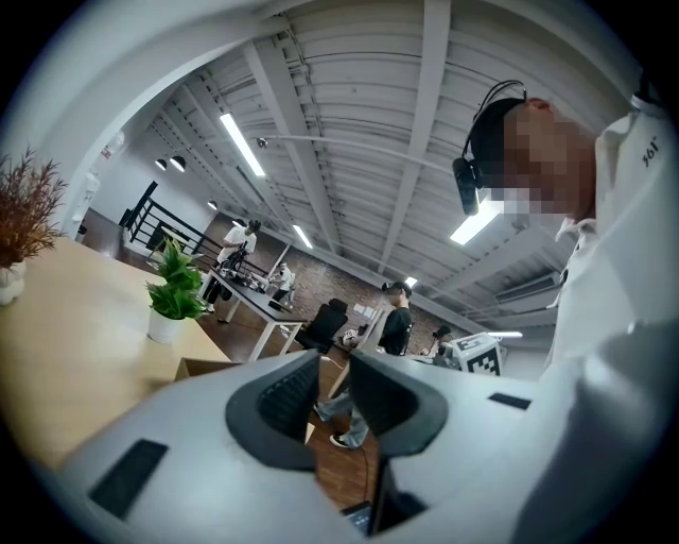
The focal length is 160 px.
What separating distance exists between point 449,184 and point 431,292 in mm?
3364

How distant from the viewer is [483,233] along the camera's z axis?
5.895 feet

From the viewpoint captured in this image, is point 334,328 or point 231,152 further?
point 231,152

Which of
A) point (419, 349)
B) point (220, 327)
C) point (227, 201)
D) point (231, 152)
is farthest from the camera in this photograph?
point (227, 201)

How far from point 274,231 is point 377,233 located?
380.9 cm

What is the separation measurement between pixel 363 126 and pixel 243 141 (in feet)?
5.297

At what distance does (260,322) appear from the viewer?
123.11 inches

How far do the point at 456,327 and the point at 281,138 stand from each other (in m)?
6.013

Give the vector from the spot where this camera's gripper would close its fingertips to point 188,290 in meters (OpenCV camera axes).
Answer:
(-0.437, 0.001, 0.251)

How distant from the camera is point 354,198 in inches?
107.93

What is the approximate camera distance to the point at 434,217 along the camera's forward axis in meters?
2.137

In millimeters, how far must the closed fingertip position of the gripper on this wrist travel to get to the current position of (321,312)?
2536

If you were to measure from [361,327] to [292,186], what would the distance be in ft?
13.061

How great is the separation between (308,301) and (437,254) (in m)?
3.715

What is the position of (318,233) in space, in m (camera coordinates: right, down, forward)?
(-0.551, -1.133, 4.625)

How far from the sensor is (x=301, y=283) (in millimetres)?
5005

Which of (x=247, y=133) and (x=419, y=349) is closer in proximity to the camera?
(x=247, y=133)

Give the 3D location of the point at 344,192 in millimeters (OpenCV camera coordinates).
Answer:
(124, -1442, 2755)

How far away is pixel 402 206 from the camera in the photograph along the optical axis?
1.962 metres

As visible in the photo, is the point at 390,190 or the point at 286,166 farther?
the point at 286,166

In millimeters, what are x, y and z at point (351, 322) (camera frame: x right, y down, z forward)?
(415, 1490, 4551)

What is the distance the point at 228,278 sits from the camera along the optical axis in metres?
1.694

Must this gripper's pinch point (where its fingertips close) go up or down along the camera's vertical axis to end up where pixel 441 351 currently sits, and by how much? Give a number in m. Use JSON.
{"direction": "down", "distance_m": 0.082}

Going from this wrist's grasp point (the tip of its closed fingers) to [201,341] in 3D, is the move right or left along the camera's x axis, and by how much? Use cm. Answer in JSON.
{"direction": "left", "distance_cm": 50.0}

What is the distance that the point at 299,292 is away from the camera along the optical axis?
4.935m

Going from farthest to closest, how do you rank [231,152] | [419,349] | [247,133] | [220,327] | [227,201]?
[227,201] > [419,349] > [231,152] > [247,133] > [220,327]

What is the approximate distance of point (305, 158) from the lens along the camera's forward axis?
6.584ft
